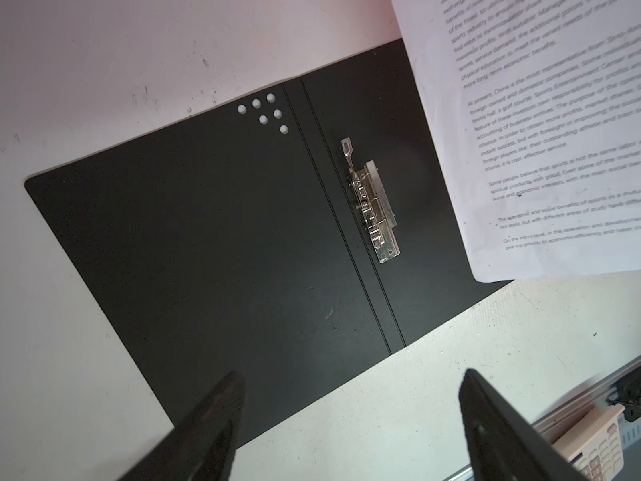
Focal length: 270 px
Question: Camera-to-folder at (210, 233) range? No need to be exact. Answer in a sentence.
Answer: The distance from the camera to the folder at (210, 233) is 28 centimeters.

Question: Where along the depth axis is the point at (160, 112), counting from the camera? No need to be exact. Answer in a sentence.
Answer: The point at (160, 112) lies at roughly 26 centimeters from the camera.

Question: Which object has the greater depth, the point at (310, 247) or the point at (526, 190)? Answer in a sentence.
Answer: From the camera's viewpoint, the farther of the point at (310, 247) and the point at (526, 190) is the point at (310, 247).

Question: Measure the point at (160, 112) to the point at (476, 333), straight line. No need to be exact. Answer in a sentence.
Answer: Going straight from the point at (160, 112) to the point at (476, 333) covers 42 centimeters.

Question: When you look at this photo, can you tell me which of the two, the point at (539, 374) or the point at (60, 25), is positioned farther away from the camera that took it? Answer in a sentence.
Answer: When the point at (539, 374) and the point at (60, 25) are compared by camera distance, the farther is the point at (539, 374).

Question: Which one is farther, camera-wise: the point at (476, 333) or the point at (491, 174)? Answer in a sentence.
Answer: When the point at (476, 333) and the point at (491, 174) are compared by camera distance, the farther is the point at (476, 333).

